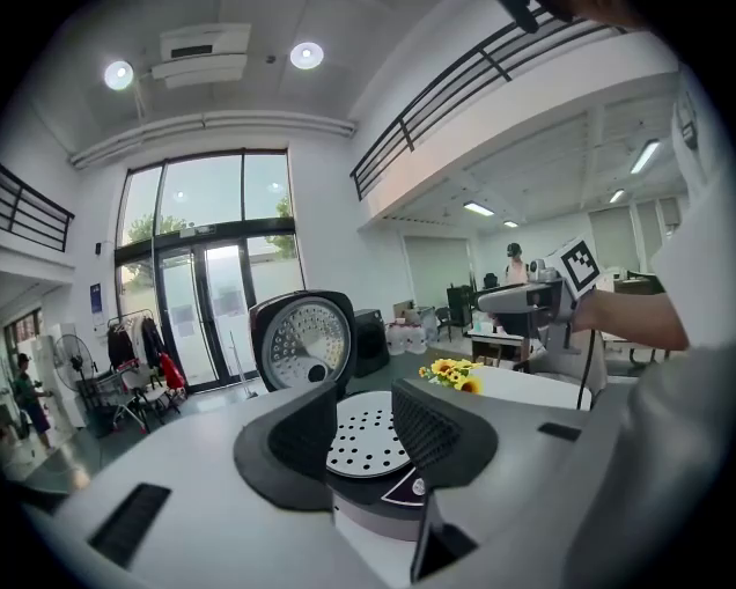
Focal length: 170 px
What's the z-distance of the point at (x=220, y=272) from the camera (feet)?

7.8 feet

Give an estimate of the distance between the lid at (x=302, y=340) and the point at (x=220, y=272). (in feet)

10.1 feet

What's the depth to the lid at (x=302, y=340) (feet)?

1.2 feet

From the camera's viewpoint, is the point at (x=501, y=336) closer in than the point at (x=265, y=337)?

nope

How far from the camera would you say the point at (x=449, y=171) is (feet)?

5.9 feet

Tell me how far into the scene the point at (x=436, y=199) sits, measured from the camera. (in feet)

9.9 feet

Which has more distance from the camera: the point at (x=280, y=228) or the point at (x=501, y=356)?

the point at (x=280, y=228)

